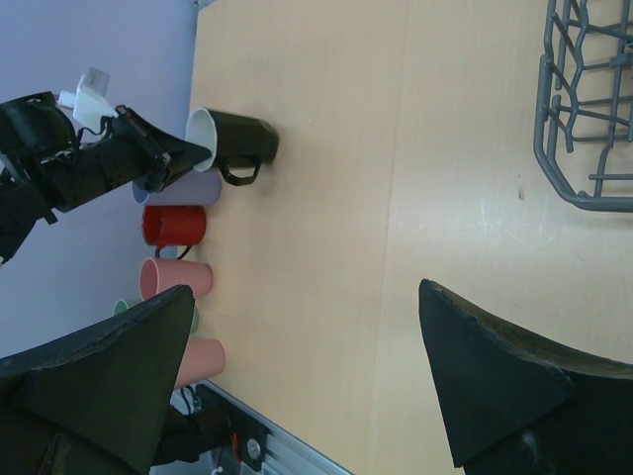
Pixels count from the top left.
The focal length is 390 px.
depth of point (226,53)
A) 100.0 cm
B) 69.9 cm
B)

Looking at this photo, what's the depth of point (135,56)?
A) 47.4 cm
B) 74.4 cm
B)

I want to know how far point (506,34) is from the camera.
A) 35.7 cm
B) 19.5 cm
A)

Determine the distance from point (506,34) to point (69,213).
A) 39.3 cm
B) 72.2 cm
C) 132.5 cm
B)

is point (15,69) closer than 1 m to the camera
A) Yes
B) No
A)

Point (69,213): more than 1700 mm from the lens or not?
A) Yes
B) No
B)

